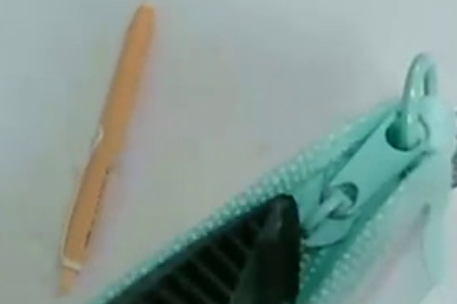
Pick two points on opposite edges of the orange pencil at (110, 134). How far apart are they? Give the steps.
Real span: about 13.8 cm
Edges: (62, 291), (150, 7)
Span in the image = sqrt((150 - 62)^2 + (291 - 7)^2) = 297 px
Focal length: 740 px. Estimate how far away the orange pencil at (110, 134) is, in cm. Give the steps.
Distance from the camera = focal length * real span / span in the image = 740 * 13.8 / 297 = 34.4 cm
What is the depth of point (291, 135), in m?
0.335
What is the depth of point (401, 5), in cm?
34.0
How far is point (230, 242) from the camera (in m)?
0.120
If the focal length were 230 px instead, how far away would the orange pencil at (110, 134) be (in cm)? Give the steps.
Distance from the camera = focal length * real span / span in the image = 230 * 13.8 / 297 = 10.7 cm
